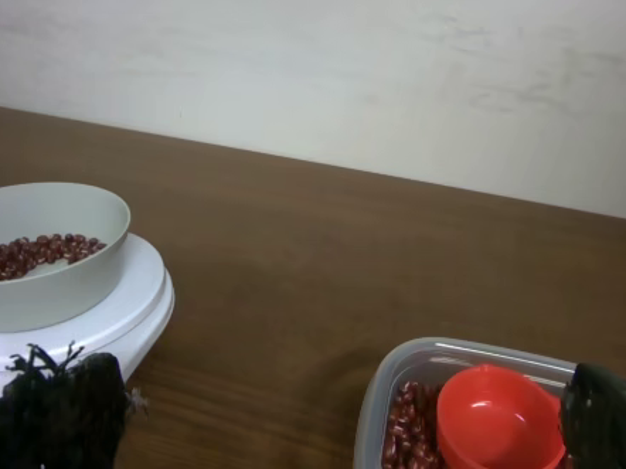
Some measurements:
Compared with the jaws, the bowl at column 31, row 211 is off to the left.
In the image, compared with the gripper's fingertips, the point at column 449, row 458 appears lower.
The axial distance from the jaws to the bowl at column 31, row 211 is 9 inches.
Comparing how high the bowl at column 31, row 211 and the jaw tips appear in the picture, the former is higher.
